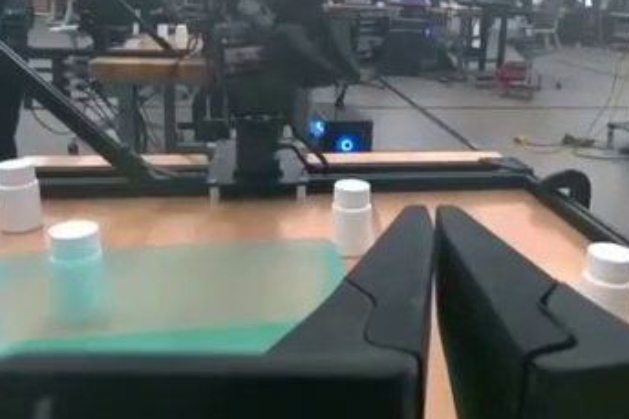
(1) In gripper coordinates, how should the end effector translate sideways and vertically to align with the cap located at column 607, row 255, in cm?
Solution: 17.2 cm to the right / 18.6 cm down
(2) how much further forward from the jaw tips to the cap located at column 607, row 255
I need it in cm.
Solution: 31.0 cm
